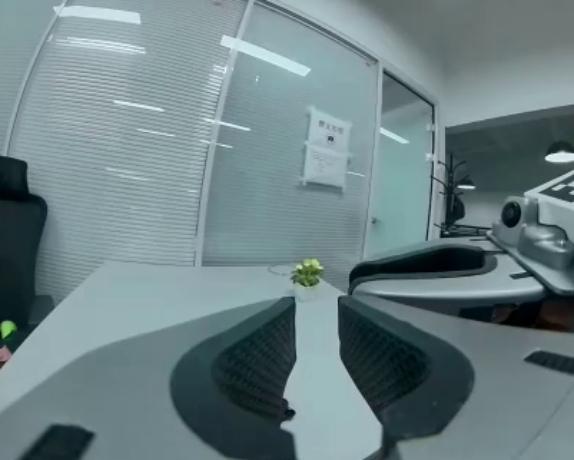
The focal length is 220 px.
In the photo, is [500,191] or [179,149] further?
[500,191]

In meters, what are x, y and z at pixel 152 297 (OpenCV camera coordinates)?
(-0.445, 0.232, 0.673)

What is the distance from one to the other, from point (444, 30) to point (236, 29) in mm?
2542

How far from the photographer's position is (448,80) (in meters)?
1.629

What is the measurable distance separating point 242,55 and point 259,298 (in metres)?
1.219

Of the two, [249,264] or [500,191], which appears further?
[500,191]

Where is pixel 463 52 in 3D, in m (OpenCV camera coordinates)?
(1.947, -1.936, 1.425)

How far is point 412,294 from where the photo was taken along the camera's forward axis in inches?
3.72

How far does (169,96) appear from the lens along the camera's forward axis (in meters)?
0.870

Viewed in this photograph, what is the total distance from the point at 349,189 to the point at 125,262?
132.1 cm

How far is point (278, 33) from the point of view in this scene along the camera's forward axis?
992 millimetres

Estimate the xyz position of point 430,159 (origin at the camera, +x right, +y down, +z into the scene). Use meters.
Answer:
(1.406, -0.660, 1.768)

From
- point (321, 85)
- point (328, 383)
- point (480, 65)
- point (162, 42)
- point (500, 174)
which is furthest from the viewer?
point (500, 174)

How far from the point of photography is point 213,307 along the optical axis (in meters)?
0.692

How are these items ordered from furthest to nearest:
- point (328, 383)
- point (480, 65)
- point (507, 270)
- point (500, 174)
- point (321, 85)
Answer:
point (500, 174) → point (480, 65) → point (321, 85) → point (328, 383) → point (507, 270)

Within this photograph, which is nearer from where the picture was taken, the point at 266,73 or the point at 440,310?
the point at 440,310

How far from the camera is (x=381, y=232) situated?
1600mm

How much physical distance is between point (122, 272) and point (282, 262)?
2.600ft

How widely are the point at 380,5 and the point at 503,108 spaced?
1531mm

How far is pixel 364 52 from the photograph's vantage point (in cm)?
121.7

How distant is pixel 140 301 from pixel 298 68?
54.62 inches

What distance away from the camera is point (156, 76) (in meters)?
0.820

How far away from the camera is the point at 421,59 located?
4.889 ft
